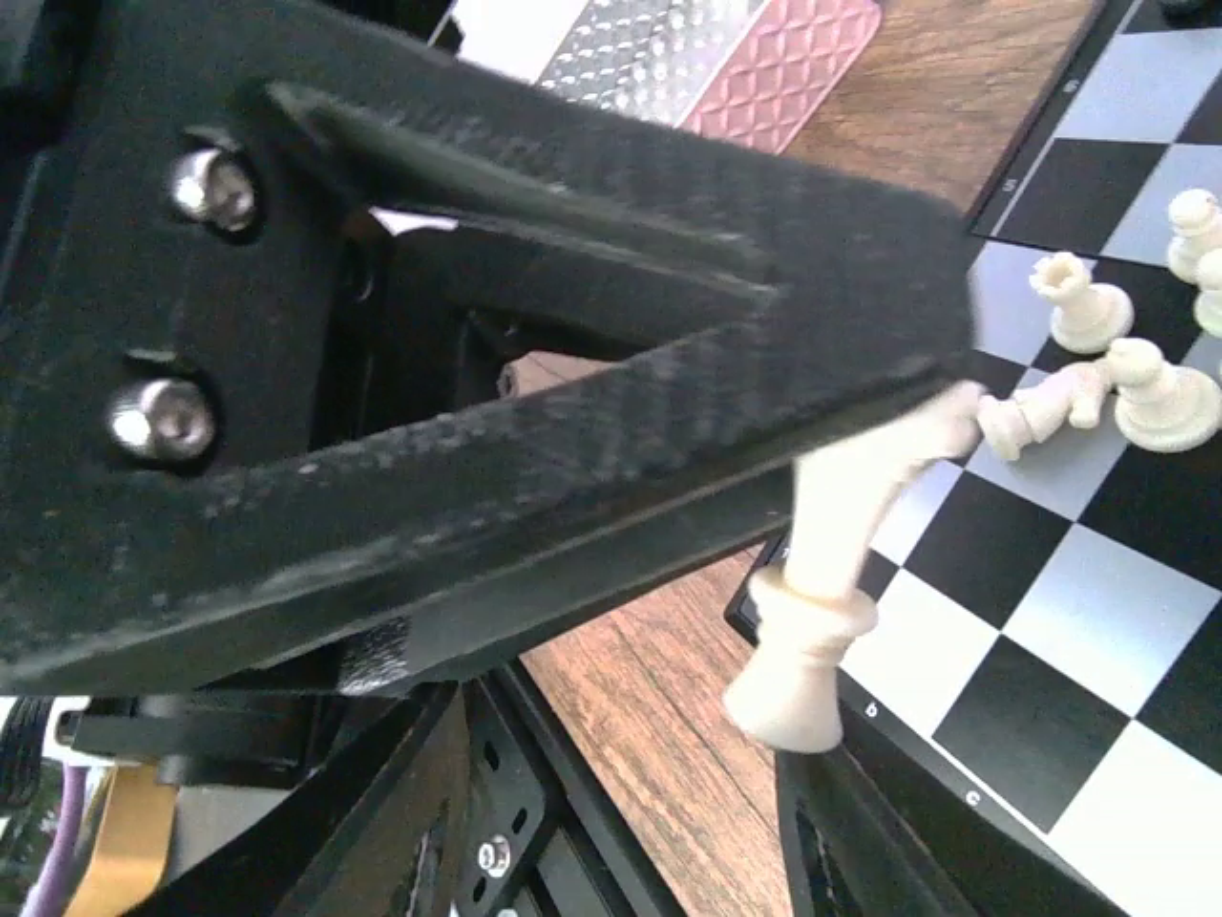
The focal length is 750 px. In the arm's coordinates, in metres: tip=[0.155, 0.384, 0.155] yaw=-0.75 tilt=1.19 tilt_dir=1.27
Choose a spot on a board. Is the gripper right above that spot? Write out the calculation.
Board: pixel (1041, 660)
Going straight down, the gripper lands at: (619, 727)
Offset right in the picture ~ 0.014 m
Offset up in the picture ~ 0.031 m
Picture right, in the arm's axes = (cos(yaw), sin(yaw)) = (cos(-0.75), sin(-0.75)) = (0.732, -0.682)
Picture up, in the arm's axes = (-sin(yaw), cos(yaw)) = (0.682, 0.732)
Move = offset right * picture right + offset up * picture up = 0.014 * (0.732, -0.682) + 0.031 * (0.682, 0.732) = (0.031, 0.013) m
New position = tip + move = (0.155, 0.384) + (0.031, 0.013) = (0.186, 0.397) m
Distance to move = sqrt(0.031**2 + 0.013**2) = 0.034 m
Lined up (within 0.02 m)? 0.034 >= 0.02, so no
